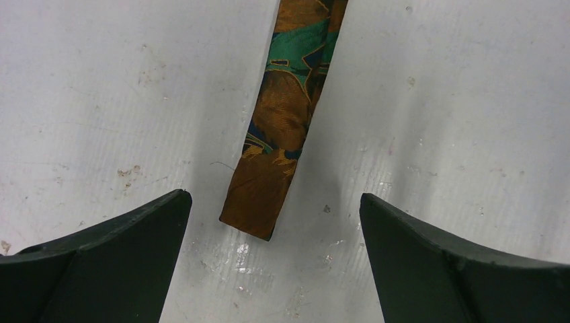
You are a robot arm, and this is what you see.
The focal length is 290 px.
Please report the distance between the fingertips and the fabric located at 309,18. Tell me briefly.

The fabric located at 309,18 lies roughly 4.1 in from the fingertips.

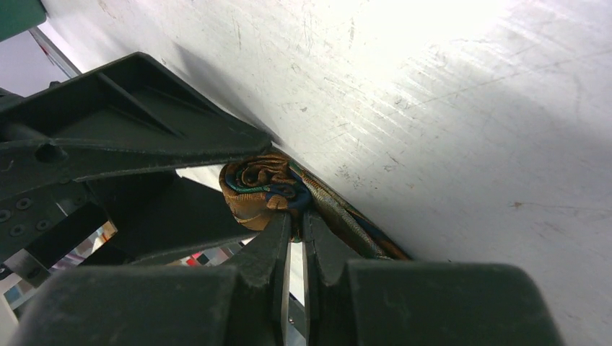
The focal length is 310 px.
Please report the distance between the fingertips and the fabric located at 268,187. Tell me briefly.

The fabric located at 268,187 lies roughly 0.8 in from the fingertips.

